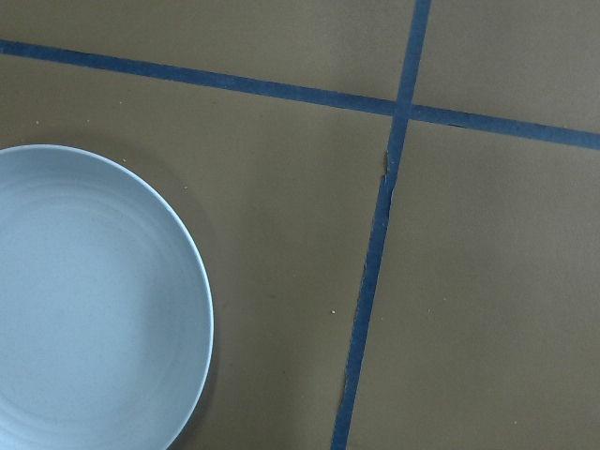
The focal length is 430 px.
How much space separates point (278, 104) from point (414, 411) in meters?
0.22

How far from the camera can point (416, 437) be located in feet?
0.94

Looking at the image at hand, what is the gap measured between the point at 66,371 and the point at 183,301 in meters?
0.10

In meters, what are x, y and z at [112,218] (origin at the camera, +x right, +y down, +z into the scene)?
(-0.128, -0.003, 0.293)

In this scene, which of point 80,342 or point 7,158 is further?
point 80,342

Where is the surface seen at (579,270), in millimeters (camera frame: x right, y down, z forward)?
(179, 30, 278)

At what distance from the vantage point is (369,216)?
0.29 metres

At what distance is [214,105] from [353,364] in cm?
19.8

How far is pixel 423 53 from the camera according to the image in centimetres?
28.4

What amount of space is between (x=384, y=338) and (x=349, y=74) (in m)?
0.18

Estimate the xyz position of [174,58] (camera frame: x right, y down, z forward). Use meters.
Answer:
(-0.087, -0.113, 0.297)

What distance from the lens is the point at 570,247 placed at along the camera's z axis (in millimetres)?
278

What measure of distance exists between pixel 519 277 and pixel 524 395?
76mm

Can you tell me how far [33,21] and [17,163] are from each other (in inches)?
4.21

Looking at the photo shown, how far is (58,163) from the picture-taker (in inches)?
11.15

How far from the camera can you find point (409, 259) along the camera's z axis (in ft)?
0.94

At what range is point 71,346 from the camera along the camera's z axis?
0.30 m

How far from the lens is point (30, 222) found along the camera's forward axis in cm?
29.6

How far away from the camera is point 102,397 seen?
11.70 inches
